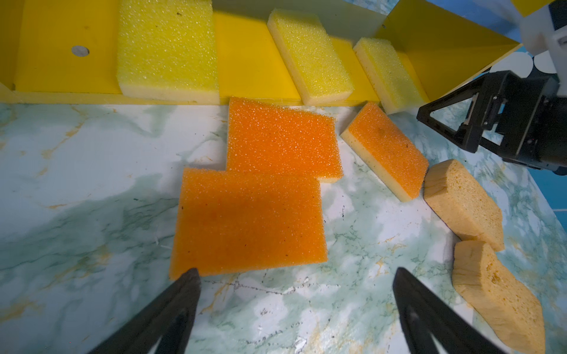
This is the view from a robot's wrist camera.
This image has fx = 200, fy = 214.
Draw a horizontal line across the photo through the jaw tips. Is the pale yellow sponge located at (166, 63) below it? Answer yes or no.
No.
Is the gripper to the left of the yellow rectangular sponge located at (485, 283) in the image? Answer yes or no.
Yes.
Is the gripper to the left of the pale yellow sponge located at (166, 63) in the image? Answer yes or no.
No.
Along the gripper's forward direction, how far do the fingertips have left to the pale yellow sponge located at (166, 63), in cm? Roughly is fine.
Looks like 11 centimetres.
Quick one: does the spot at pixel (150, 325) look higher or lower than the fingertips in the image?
The spot at pixel (150, 325) is lower in the image.
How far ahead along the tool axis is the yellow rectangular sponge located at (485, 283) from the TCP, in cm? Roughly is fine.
The yellow rectangular sponge located at (485, 283) is 8 centimetres ahead.
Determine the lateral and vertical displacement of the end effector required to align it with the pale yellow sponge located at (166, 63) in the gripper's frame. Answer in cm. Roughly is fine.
The in-plane displacement from the gripper axis to the pale yellow sponge located at (166, 63) amounts to 10 centimetres to the left and 9 centimetres up.
